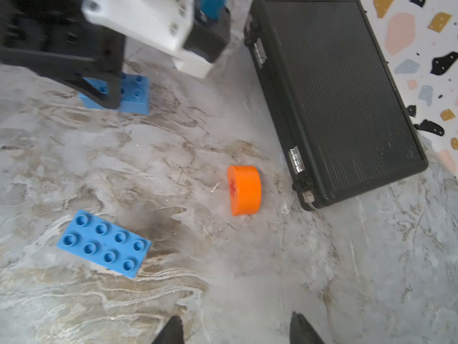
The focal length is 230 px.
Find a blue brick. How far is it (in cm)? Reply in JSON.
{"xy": [104, 242], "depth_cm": 18.9}
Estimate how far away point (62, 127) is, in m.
0.268
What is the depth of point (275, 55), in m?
0.312
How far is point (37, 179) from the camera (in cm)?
25.0
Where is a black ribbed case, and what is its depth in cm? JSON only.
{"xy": [337, 100], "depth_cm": 32.4}
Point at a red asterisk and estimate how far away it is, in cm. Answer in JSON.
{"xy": [233, 189], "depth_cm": 29.5}
